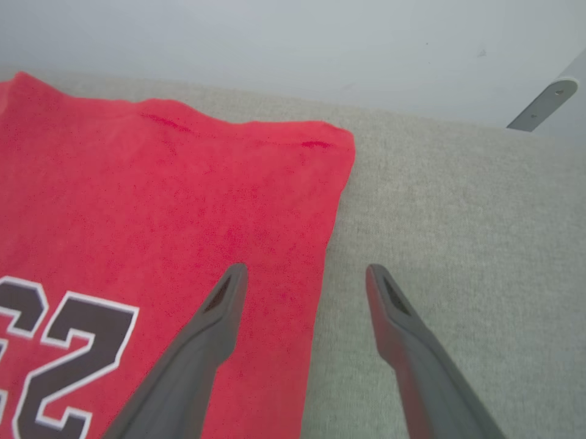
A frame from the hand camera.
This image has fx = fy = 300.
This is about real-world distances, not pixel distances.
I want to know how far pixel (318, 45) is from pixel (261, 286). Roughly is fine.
0.29 meters.
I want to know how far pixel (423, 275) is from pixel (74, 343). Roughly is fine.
0.21 meters.
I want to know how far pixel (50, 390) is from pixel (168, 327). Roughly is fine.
0.07 meters.
